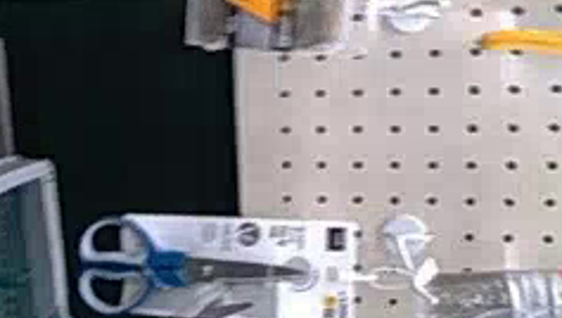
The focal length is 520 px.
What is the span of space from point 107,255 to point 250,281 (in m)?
0.116

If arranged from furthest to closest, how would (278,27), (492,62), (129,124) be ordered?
1. (129,124)
2. (492,62)
3. (278,27)

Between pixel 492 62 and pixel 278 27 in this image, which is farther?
pixel 492 62

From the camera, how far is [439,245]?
1.403ft

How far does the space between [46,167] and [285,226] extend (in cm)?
18.1

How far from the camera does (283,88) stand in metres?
0.423

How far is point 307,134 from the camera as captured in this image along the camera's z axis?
0.427 meters

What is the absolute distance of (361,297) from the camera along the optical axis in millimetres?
455

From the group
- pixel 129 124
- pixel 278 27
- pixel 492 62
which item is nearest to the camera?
pixel 278 27

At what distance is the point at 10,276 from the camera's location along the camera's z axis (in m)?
0.384

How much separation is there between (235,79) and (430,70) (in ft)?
0.514

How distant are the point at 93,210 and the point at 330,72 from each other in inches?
11.47

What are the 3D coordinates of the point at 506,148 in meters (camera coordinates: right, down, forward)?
(0.173, -0.009, 0.407)

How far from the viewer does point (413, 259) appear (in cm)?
43.0

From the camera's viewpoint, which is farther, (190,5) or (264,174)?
(264,174)

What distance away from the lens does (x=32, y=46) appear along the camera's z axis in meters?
0.514

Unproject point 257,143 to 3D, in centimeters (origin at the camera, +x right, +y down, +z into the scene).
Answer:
(-2.1, -1.3, 43.7)

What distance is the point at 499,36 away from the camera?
0.310 metres

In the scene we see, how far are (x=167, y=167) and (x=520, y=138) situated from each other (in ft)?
1.026

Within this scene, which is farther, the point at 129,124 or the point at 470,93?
the point at 129,124

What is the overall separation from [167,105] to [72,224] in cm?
17.4

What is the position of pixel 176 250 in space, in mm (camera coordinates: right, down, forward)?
(-80, 70, 391)

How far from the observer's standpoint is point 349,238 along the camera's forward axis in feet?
1.219
